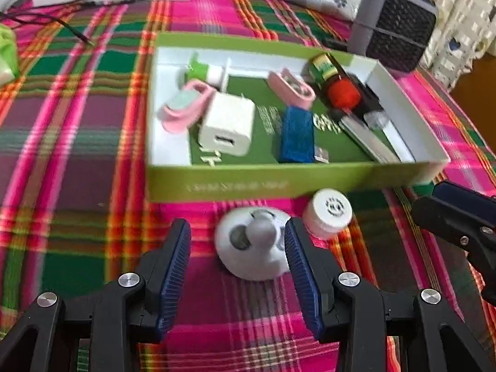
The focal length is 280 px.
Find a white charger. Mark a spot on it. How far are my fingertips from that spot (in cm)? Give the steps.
Where the fingertips would meet: at (234, 226), depth ≈ 13.1 cm
White charger: at (226, 125), depth ≈ 18.1 cm
Ahead = object depth - fingertip depth = 18.1 - 13.1 = 5.0 cm
Right of the fingertips ≈ -0.5 cm
Down from the fingertips ≈ -5.2 cm
Distance = √(ahead² + right² + down²) = √(5.0² + (-0.5)² + (-5.2)²) = 7.2 cm
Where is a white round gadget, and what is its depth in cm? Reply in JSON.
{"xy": [252, 249], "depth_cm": 13.5}
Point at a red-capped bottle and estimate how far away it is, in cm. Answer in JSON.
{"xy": [332, 79], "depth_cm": 24.2}
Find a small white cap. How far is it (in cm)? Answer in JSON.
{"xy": [328, 212], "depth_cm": 15.6}
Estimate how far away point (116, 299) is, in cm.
6.7
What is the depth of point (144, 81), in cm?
22.8
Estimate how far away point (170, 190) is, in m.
0.149
